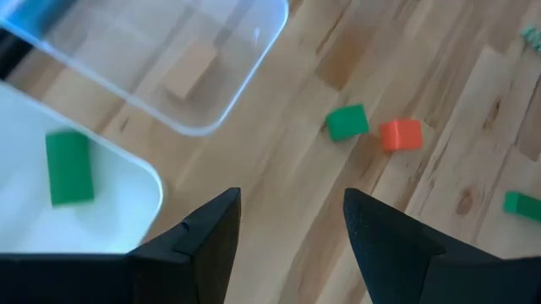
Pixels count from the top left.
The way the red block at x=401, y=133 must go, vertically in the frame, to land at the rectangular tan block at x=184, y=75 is up.
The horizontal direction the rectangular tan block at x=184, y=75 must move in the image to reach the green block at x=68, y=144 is left.
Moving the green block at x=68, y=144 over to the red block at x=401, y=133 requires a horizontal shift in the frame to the right.
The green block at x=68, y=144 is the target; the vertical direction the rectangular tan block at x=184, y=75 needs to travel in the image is down.
